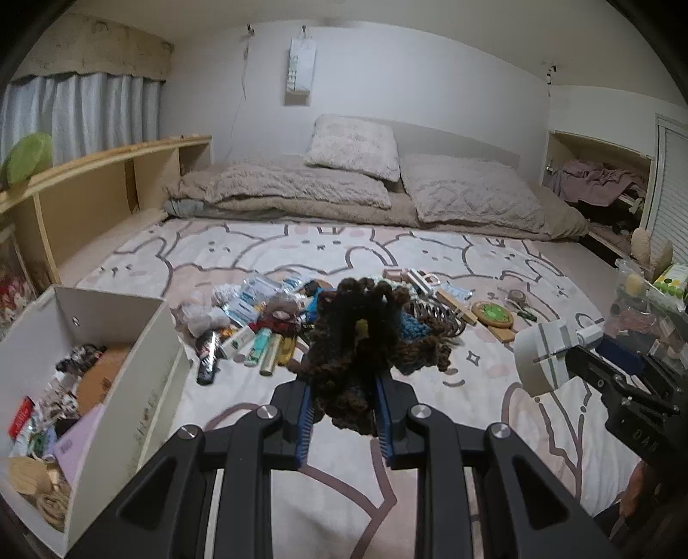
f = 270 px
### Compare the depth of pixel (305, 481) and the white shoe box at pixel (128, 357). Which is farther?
Pixel (305, 481).

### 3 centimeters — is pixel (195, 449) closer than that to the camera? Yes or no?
No.

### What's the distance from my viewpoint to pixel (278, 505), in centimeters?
18.8 centimeters.

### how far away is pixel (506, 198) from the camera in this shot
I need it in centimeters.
91.6 centimeters.

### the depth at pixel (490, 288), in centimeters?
57.5 centimeters.

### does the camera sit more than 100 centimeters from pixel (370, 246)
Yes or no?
No.

